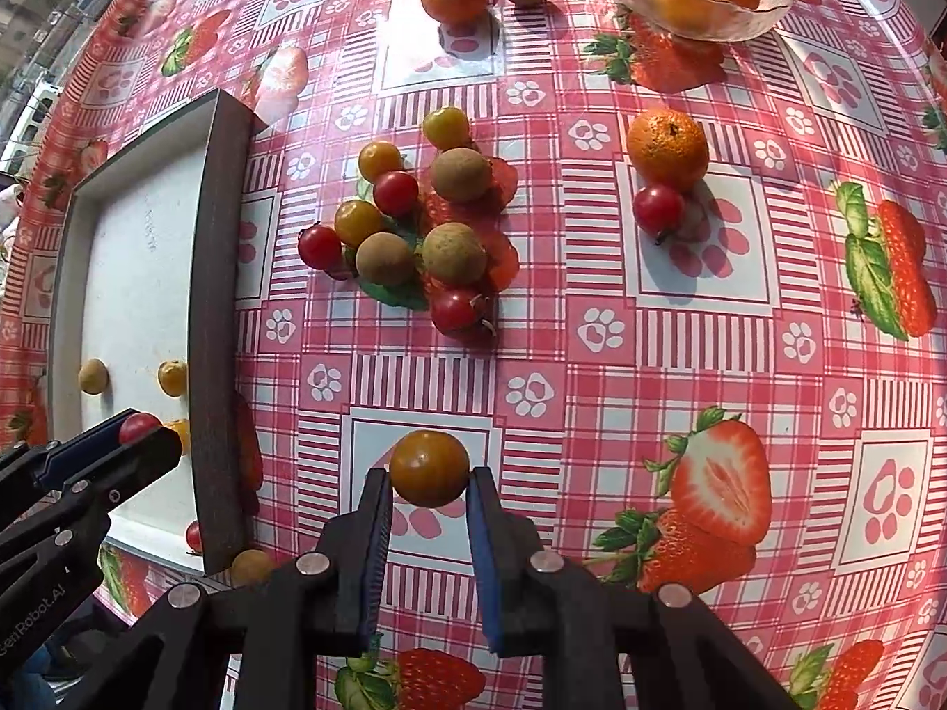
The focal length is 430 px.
For the brown fruit @ (385, 256), the width is 2.5 cm.
The photo places the brown fruit @ (385, 256) at a depth of 17.3 cm.
